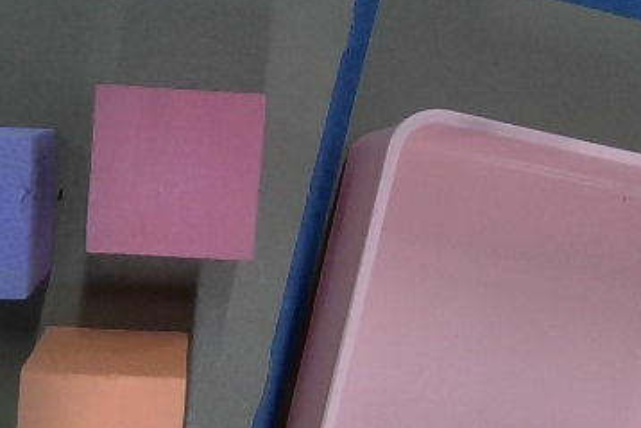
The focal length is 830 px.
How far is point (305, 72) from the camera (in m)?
0.350
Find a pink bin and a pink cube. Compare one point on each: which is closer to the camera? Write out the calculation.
Pink bin: at (545, 410), depth ≈ 36.5 cm
Pink cube: at (176, 169), depth ≈ 29.1 cm
Depths: 29.1 < 36.5
Closer: pink cube
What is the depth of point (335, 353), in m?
0.275
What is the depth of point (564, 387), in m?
0.365
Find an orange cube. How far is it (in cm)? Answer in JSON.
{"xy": [99, 391], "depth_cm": 29.6}
